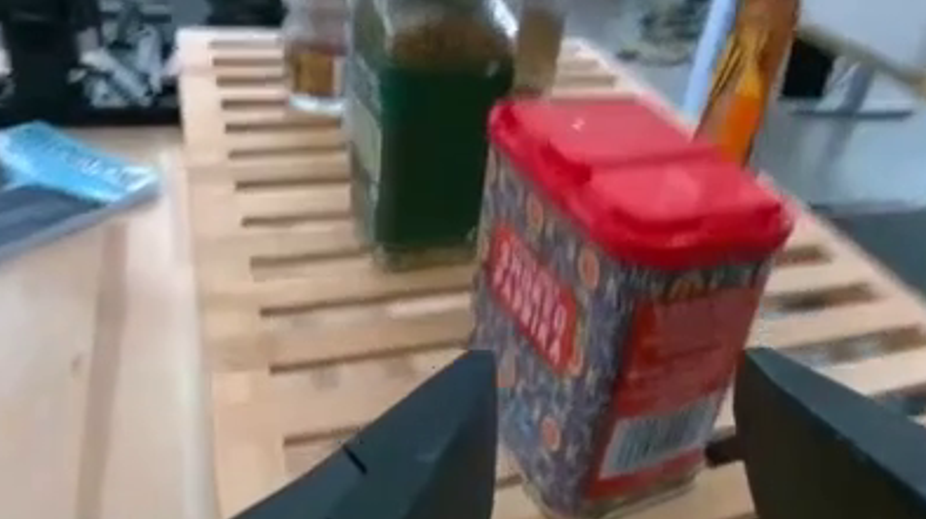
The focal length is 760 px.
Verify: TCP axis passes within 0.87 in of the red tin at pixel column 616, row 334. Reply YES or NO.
YES.
